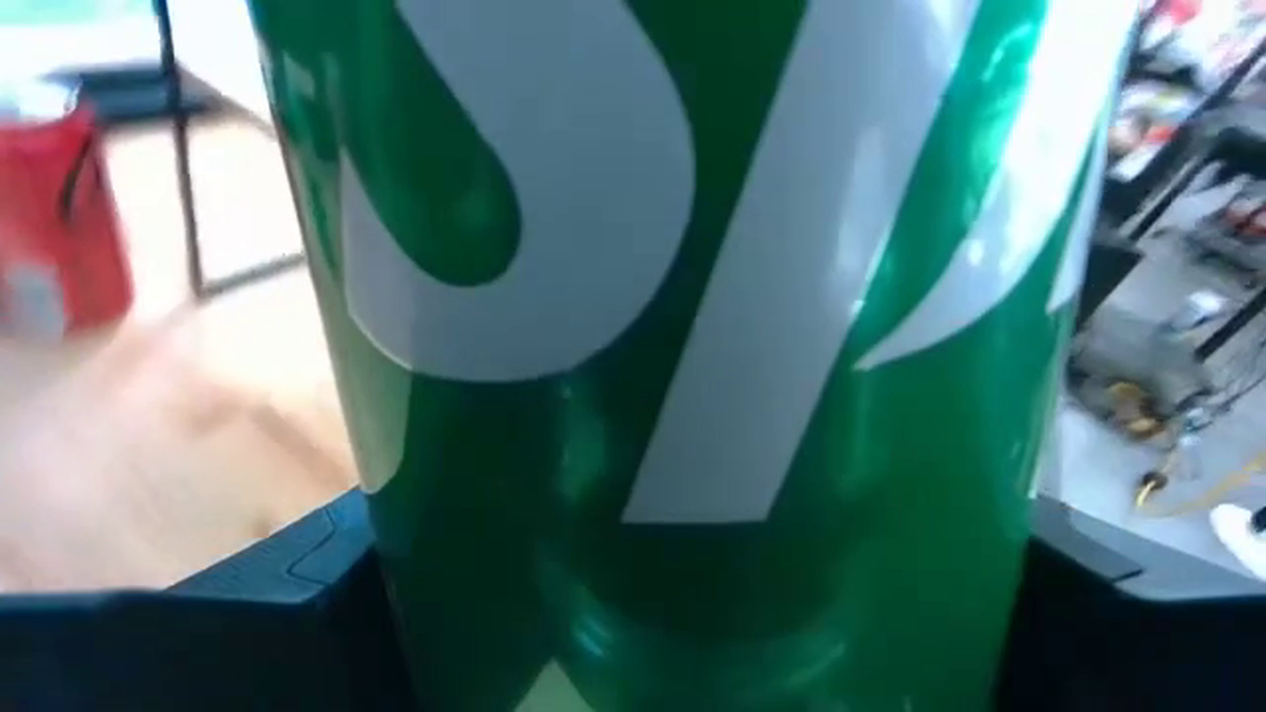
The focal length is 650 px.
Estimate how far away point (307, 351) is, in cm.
38.8
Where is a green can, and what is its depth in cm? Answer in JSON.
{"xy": [697, 220], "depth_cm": 4.6}
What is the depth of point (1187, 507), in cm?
203.0
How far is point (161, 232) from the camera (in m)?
0.429
